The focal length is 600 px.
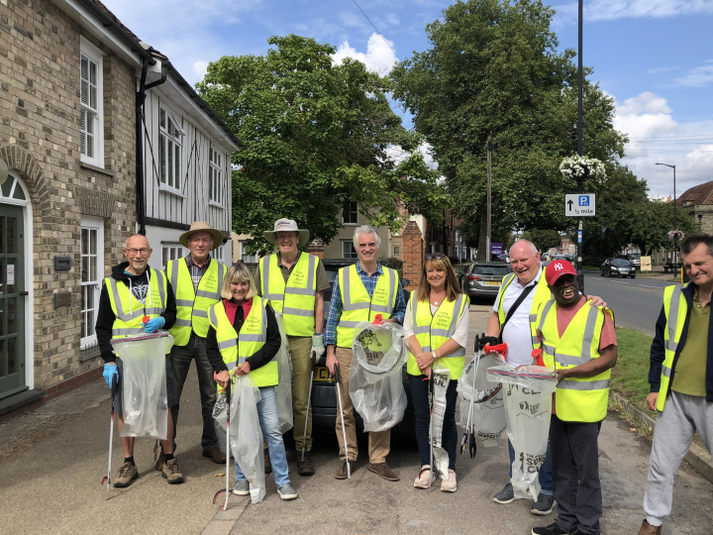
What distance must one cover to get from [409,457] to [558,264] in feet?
8.17

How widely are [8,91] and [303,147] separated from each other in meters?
16.3

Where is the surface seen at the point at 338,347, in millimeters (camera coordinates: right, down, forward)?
(-147, 646, 4841)

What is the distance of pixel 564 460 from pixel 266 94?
63.3ft

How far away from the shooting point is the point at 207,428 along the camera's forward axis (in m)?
5.30

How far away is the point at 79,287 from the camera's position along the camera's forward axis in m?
8.13

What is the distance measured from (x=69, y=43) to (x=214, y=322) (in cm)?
552

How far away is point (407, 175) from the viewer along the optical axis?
25936 millimetres

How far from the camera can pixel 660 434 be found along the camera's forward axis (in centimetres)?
357

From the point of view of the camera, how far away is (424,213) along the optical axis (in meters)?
27.1

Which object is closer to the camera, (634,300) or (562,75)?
(634,300)

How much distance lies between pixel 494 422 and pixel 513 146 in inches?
1202

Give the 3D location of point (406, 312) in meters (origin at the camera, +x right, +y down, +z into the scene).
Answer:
(0.39, 0.35, 4.63)

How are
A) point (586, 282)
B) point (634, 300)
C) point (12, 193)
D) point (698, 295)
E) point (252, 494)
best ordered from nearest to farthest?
point (698, 295) → point (252, 494) → point (12, 193) → point (634, 300) → point (586, 282)

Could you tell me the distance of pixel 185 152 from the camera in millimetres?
12909

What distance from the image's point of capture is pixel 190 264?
5.17 meters

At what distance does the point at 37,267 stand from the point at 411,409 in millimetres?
4816

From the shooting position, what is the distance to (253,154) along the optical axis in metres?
20.8

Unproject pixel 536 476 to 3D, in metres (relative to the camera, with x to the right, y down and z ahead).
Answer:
(1.18, 1.37, 3.89)

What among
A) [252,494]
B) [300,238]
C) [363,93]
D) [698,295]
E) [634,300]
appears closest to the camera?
[698,295]

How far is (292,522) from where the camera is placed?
3.92 m

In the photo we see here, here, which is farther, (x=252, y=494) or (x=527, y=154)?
(x=527, y=154)
